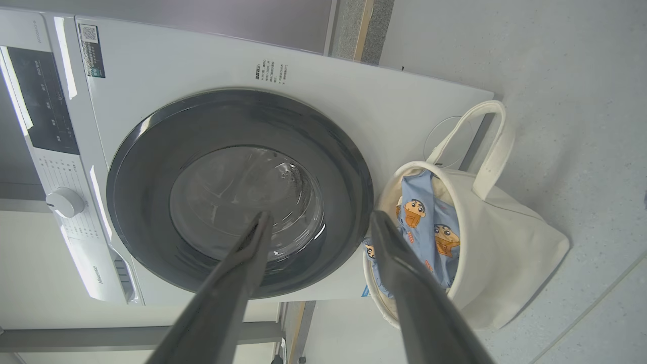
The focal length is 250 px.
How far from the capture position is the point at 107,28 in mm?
318

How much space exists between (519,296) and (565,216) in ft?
0.479

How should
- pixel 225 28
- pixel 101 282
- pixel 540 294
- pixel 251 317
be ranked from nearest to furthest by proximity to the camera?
pixel 540 294 → pixel 101 282 → pixel 225 28 → pixel 251 317

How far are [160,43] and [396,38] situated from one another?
83.3cm

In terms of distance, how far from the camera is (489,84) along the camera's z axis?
0.529 meters

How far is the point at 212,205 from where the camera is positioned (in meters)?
0.512

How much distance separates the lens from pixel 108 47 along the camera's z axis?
1.077 feet

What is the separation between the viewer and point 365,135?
0.471m

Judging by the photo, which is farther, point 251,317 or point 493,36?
point 251,317

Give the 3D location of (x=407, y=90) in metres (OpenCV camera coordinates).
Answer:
(0.155, -0.162, 0.448)

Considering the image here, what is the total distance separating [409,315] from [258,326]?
2.371 m

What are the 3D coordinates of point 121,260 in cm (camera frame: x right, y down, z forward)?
(-41.2, 16.5, 50.2)

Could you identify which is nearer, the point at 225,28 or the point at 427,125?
the point at 427,125

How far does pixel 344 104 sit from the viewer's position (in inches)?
17.12

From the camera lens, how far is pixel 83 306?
4.631ft

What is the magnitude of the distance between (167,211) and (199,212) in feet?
0.194

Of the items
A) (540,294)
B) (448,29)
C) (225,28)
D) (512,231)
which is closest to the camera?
(512,231)

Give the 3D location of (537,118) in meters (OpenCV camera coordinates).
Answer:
(0.384, -0.111, 0.430)

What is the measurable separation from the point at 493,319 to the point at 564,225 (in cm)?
19.7

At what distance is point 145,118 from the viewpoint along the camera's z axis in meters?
0.352

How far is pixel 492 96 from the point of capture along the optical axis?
0.489 meters

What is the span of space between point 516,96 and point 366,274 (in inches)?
18.43

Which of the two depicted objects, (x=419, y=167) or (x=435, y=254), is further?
(x=419, y=167)
